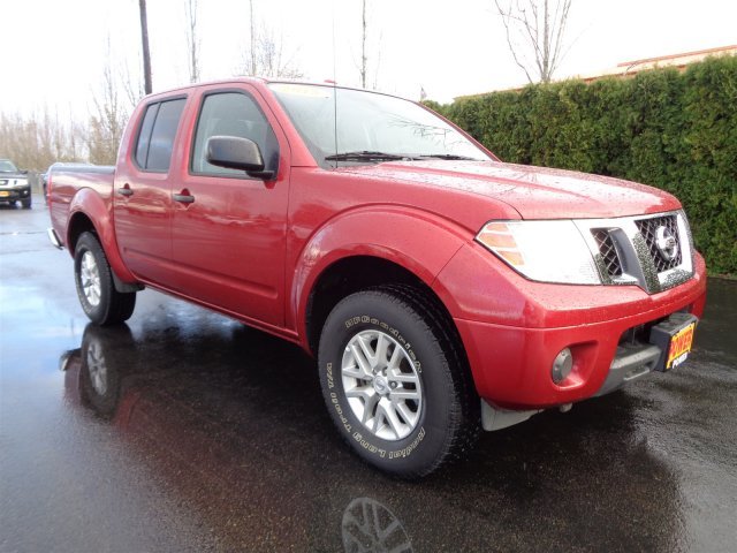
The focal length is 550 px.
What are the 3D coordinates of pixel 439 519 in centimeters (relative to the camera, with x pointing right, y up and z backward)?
(28, -95, -216)

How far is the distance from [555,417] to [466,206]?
159 centimetres

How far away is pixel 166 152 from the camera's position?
377 cm

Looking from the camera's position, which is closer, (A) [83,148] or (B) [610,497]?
(B) [610,497]

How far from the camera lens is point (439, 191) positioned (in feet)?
7.29

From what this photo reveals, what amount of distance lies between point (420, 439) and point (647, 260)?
1.18m

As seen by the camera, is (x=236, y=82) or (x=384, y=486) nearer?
(x=384, y=486)

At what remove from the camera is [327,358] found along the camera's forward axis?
2.61 meters

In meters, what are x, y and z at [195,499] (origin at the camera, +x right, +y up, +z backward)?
(-0.72, -0.92, -2.28)

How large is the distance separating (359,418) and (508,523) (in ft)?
2.51

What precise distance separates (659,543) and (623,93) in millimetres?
6292

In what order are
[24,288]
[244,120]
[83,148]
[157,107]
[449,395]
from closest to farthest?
[449,395]
[244,120]
[157,107]
[24,288]
[83,148]

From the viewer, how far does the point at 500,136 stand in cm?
848

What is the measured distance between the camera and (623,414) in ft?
10.3

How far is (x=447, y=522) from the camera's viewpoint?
2.14 metres

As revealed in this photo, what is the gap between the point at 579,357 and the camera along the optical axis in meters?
2.05

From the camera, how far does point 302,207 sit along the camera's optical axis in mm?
2699

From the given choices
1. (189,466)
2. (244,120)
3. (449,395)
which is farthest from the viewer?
(244,120)

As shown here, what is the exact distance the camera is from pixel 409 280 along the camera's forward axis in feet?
7.89

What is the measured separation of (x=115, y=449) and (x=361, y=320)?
1379 mm

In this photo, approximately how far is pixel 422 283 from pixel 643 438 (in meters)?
1.52

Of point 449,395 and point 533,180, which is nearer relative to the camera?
point 449,395

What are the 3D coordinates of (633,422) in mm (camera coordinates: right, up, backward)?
(1452, -797, -3027)
